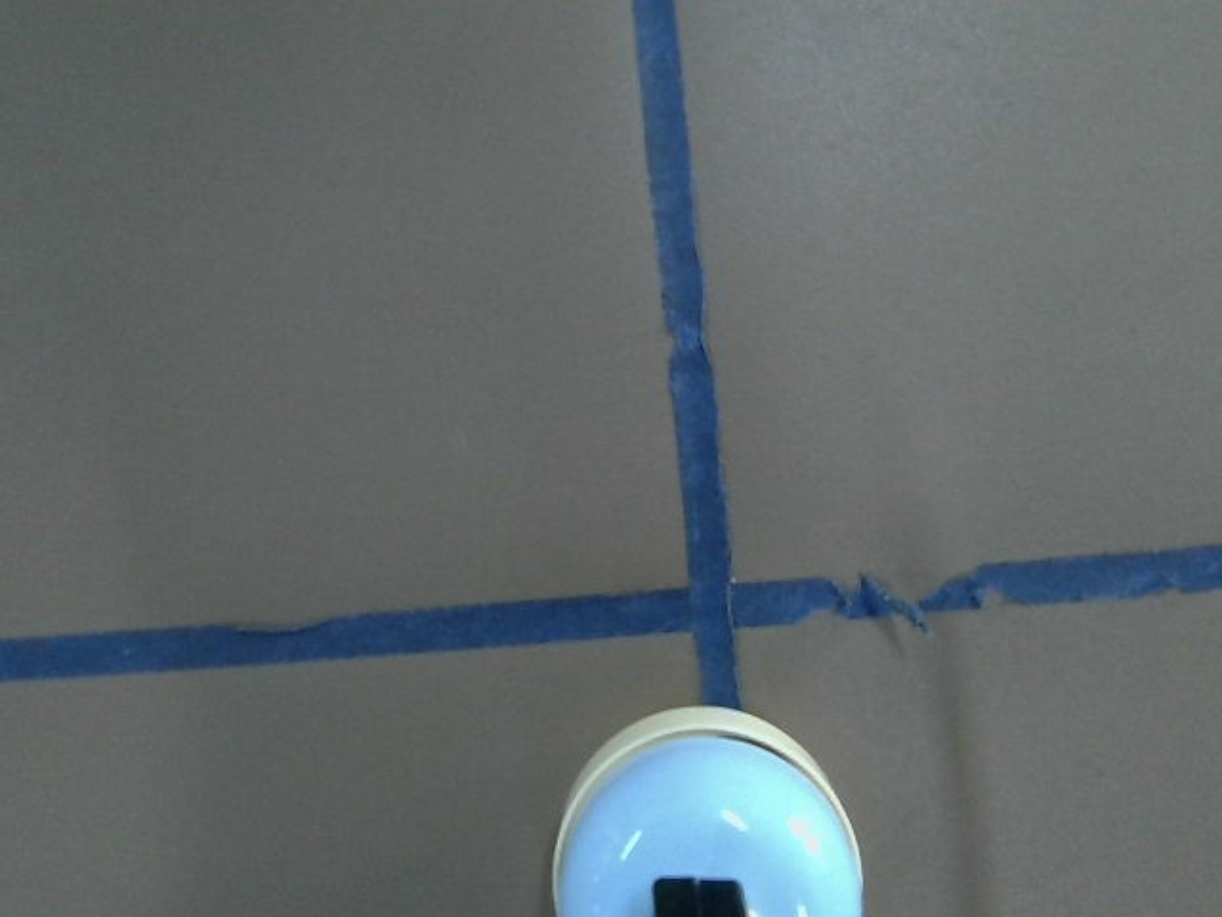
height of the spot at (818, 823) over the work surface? Approx. 27 mm
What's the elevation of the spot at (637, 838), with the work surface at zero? Approx. 31 mm
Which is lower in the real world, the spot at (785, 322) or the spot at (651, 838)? The spot at (785, 322)
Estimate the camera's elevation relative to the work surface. Approx. 203 mm
